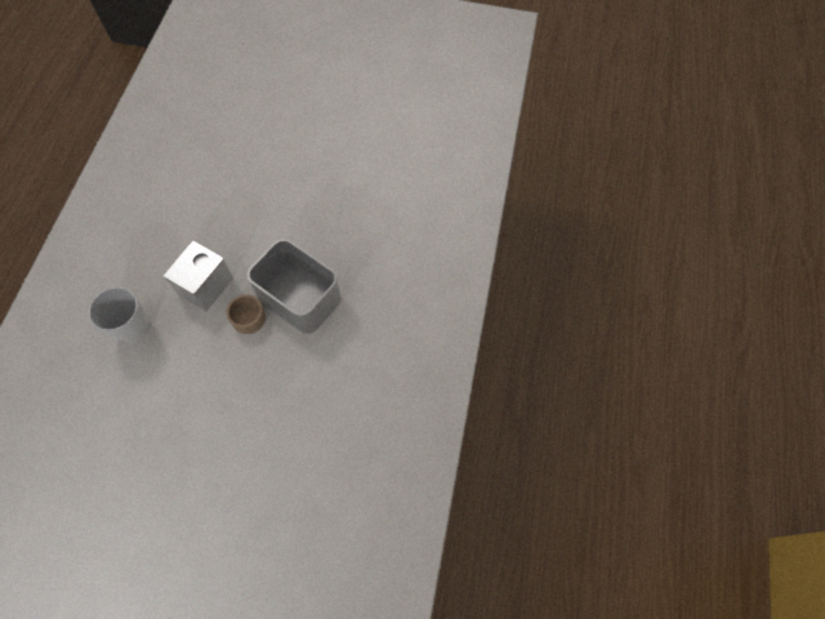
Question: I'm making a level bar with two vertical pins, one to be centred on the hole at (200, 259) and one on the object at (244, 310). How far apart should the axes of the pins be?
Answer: 10.0 cm

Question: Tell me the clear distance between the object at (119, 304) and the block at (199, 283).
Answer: 5.2 cm

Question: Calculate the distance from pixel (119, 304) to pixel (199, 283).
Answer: 14.2 cm

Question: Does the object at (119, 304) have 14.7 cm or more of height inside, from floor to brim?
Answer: nope

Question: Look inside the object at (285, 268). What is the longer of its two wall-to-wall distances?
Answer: 12.1 cm

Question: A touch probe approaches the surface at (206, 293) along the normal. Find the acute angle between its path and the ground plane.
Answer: 0 degrees

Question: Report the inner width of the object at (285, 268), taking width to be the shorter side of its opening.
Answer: 8.9 cm

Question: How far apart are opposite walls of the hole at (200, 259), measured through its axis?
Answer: 2.8 cm

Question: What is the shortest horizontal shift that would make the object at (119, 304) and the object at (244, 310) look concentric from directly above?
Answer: 18.8 cm

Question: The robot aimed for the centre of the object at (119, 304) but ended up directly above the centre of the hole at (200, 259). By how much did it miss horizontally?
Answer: 15.0 cm

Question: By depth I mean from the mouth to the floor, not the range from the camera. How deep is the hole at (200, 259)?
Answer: 1.1 cm

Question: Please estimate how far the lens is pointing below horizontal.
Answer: 66 degrees

